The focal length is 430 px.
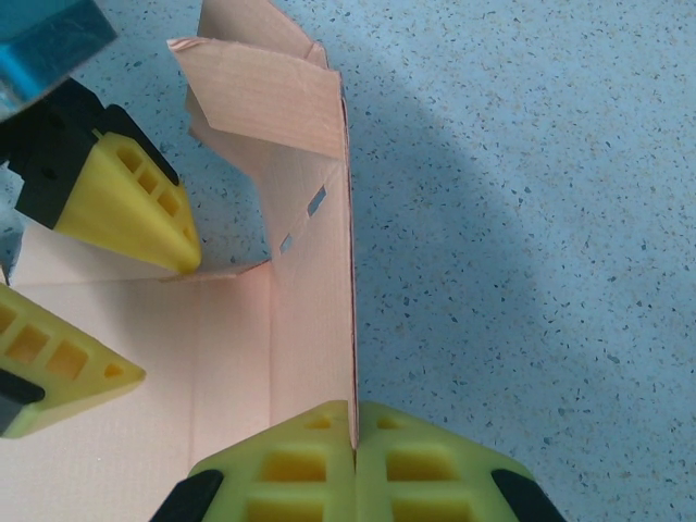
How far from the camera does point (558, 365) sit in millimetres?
232

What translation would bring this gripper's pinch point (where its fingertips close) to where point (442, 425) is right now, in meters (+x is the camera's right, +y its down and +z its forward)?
(0.046, 0.048, 0.126)

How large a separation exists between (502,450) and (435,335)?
6.7cm

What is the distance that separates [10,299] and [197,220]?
0.423 ft

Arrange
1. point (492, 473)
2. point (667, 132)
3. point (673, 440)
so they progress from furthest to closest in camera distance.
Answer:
point (667, 132) → point (673, 440) → point (492, 473)

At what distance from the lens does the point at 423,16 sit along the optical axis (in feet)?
0.97

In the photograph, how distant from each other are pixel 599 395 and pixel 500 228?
0.348 ft

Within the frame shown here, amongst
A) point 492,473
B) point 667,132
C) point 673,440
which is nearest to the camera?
point 492,473

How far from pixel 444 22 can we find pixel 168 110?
196mm

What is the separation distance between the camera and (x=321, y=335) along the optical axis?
126 mm

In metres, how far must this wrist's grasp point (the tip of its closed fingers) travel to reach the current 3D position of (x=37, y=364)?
0.09

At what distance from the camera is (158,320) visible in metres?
0.22

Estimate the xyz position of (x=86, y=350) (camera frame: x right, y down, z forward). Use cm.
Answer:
(-8.2, 2.6, 13.1)

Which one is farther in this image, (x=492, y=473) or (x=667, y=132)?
(x=667, y=132)

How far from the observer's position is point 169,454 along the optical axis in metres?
0.20

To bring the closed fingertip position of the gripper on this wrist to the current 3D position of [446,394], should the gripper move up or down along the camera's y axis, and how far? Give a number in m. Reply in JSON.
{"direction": "down", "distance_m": 0.033}

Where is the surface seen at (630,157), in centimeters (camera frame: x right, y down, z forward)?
(18.3, -7.1, 27.5)

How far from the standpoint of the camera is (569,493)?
0.21 metres

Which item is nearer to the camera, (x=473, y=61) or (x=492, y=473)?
(x=492, y=473)

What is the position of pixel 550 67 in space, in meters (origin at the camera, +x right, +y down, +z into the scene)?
(0.139, -0.136, 0.291)

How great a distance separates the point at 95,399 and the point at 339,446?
0.331 feet

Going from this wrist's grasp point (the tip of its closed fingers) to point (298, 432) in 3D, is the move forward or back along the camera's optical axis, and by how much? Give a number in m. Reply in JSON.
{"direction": "back", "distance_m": 0.017}

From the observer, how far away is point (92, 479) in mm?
195

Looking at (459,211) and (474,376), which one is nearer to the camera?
(474,376)

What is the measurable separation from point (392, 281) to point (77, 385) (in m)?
0.16

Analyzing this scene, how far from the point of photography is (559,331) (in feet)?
0.78

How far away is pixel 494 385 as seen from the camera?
0.23m
